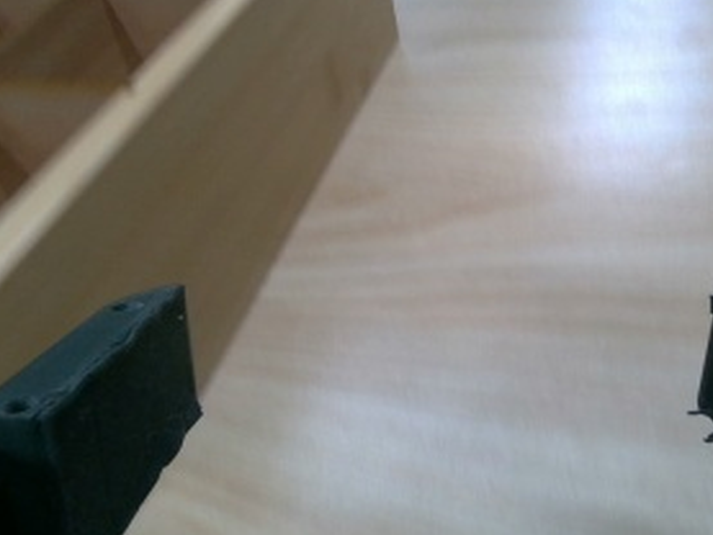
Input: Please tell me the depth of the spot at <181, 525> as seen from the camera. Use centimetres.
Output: 15.0 cm
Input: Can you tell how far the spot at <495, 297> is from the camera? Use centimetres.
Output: 16.8 cm
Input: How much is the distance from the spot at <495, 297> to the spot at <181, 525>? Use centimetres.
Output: 10.8 cm
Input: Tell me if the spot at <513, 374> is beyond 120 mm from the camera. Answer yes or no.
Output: yes
